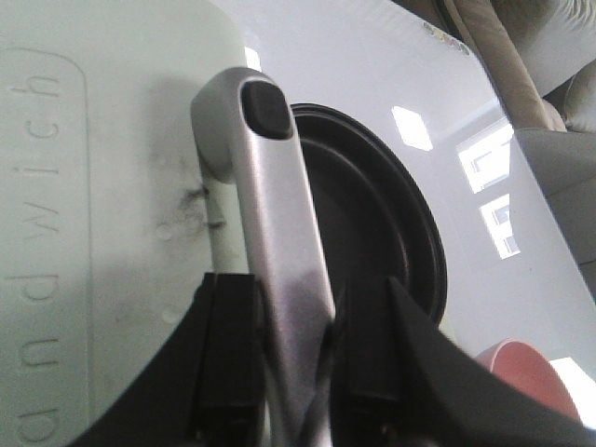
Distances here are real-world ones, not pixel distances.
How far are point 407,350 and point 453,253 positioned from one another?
14.96 inches

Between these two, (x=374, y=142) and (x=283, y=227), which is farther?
(x=374, y=142)

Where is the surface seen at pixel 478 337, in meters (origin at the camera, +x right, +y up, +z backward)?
(0.162, -0.122, -0.417)

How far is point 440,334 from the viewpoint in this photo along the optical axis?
9.1cm

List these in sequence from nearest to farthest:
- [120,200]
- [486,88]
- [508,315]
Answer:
[120,200]
[508,315]
[486,88]

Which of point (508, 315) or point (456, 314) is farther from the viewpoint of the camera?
point (508, 315)

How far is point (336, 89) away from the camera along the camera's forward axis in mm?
429

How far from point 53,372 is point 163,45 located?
0.109m

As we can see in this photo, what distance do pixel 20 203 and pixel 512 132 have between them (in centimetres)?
68.8

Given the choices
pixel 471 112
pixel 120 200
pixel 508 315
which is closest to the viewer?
pixel 120 200

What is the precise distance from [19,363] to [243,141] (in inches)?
2.97

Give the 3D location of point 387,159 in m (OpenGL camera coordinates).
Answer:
(0.065, 0.031, -0.331)

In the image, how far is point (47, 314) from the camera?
112mm

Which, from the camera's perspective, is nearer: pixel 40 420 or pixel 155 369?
pixel 155 369

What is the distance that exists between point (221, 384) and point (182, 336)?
0.045 ft

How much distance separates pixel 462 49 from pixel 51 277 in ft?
2.258

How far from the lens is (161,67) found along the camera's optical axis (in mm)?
157

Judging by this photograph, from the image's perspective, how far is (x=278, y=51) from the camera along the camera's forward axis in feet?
1.291

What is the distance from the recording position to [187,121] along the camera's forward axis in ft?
0.510

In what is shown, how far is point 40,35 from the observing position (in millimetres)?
136

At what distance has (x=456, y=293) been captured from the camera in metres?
0.421

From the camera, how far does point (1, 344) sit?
0.344 feet

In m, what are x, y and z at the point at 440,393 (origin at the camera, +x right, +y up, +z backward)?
(0.023, -0.030, -0.073)
